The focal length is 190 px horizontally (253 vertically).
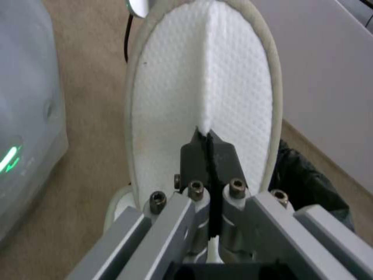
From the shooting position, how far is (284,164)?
23.4 cm

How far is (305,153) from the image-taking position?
3.167 feet

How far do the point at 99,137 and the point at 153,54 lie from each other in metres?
0.463

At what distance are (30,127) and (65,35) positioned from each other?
0.453 meters

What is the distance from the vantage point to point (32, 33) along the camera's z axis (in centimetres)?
31.4

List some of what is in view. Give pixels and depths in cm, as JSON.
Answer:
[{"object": "white slipper", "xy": [202, 89], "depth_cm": 12.6}]

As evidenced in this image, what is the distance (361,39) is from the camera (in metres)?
0.711

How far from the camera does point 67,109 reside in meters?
0.530

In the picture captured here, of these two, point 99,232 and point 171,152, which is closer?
point 171,152

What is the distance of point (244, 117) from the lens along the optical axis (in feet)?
0.445

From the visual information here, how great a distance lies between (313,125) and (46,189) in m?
1.088

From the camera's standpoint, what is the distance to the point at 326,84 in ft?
2.706

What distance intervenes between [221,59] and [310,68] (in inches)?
34.37

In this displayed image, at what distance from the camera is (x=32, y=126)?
0.292 m

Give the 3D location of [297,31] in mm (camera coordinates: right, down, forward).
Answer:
(442, -326, 750)

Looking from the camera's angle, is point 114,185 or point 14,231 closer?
point 14,231

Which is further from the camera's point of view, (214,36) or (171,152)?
(171,152)

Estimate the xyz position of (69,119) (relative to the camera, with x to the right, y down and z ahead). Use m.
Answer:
(-0.324, -0.044, 0.520)
